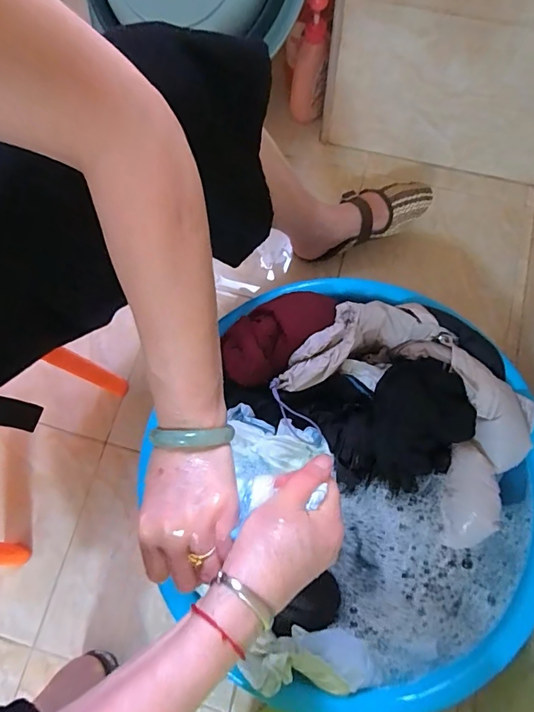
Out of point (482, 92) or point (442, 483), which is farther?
point (482, 92)

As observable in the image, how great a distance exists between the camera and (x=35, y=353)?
525 millimetres

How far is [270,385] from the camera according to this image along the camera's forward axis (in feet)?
1.767

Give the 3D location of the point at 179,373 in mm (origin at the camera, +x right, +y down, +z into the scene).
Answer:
(-63, 12, 323)

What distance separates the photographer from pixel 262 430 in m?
0.537

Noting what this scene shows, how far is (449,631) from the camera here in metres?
0.505

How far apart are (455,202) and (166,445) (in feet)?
2.326

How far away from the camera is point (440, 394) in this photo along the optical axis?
520 mm

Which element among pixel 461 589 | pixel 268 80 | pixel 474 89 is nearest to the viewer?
pixel 268 80

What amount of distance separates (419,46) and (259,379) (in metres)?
0.509

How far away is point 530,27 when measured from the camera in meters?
0.535

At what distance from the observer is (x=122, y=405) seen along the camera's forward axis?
2.431 ft

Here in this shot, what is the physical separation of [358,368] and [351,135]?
501 millimetres

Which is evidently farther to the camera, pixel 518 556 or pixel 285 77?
pixel 285 77

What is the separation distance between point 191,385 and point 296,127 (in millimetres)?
711

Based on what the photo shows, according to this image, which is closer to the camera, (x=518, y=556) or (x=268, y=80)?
(x=268, y=80)

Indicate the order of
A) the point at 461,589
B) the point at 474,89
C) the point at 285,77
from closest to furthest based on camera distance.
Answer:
the point at 461,589, the point at 474,89, the point at 285,77

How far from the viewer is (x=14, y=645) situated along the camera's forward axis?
666 millimetres

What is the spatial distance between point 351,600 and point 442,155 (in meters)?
0.727

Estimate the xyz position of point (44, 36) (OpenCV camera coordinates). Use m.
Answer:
(-0.103, -0.149, 0.201)

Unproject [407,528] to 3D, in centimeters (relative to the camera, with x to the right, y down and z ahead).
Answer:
(16.7, 20.3, 53.1)

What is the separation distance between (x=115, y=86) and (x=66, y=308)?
1.058 feet

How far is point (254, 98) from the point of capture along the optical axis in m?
0.388
